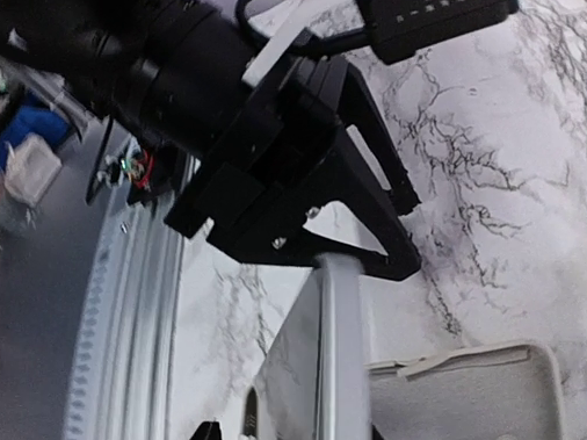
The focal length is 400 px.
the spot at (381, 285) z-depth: 201 mm
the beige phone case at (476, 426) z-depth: 140 mm
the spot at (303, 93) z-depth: 130 mm
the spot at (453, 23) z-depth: 106 mm
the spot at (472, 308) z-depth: 169 mm
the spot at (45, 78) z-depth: 557 mm
